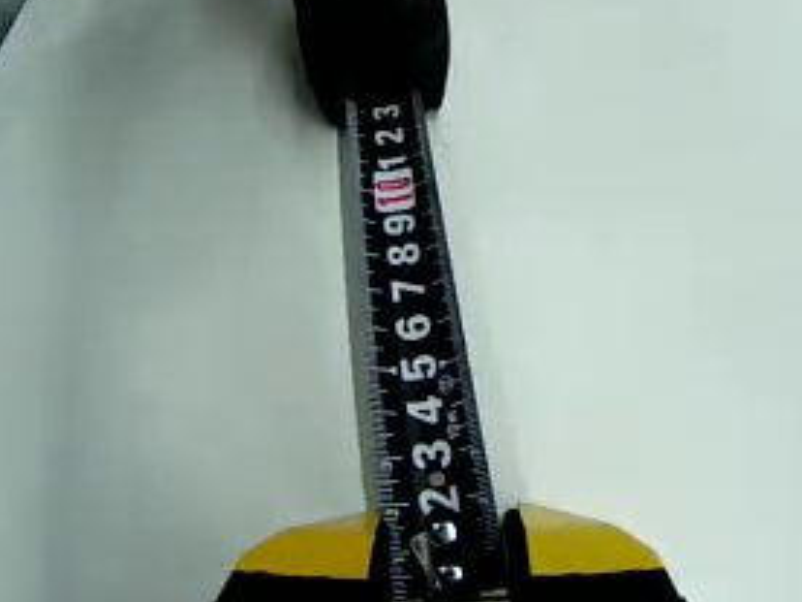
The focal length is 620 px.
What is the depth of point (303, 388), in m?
0.144
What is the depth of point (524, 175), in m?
0.176
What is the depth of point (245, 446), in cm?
13.6
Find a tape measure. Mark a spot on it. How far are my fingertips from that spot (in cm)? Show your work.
Where the fingertips would meet: pixel (449, 507), depth ≈ 12.5 cm
Tape measure: pixel (428, 469), depth ≈ 12.4 cm
Forward = object depth - fingertip depth = 12.4 - 12.5 = -0.1 cm
Right of the fingertips ≈ -0.5 cm
Down from the fingertips ≈ -1.0 cm
Total distance = √(forward² + right² + down²) = √((-0.1)² + (-0.5)² + (-1.0)²) = 1.1 cm
